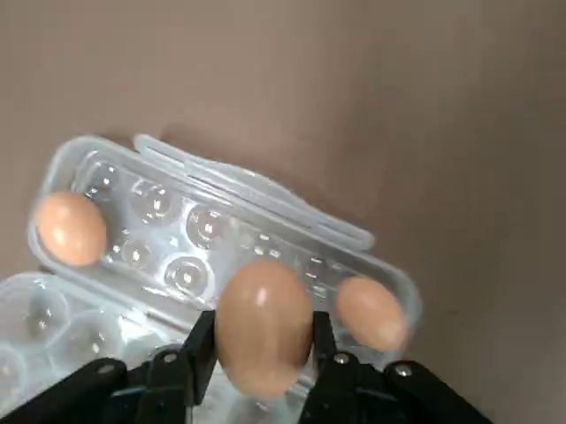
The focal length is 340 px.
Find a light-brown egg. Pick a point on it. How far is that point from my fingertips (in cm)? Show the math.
Where the fingertips would meet: at (266, 328), depth ≈ 15.6 cm
Light-brown egg: at (370, 311), depth ≈ 25.2 cm
Forward = object depth - fingertip depth = 25.2 - 15.6 = 9.6 cm
Right of the fingertips ≈ 7.1 cm
Down from the fingertips ≈ 1.9 cm
Total distance = √(forward² + right² + down²) = √(9.6² + 7.1² + 1.9²) = 12.1 cm
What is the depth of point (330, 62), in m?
0.278
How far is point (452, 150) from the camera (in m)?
0.280
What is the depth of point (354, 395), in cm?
8.6
